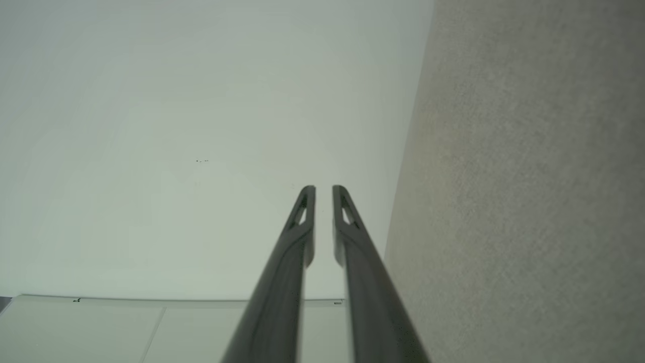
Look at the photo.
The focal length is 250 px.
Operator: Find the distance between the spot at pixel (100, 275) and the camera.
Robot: Around 81.6 cm
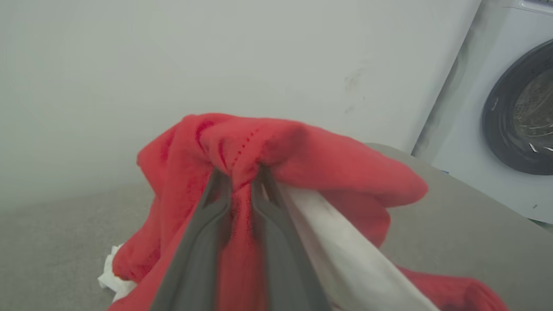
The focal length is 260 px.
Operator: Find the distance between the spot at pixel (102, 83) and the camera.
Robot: Around 41.7 cm
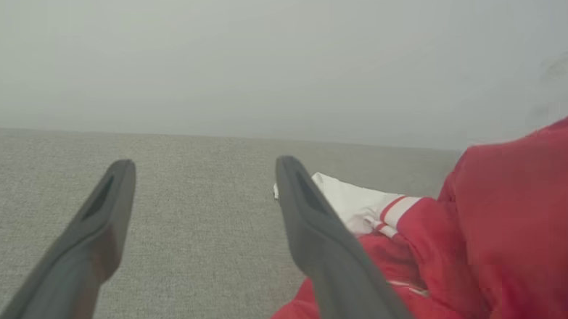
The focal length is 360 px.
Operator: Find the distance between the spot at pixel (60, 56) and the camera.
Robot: Around 50.8 cm
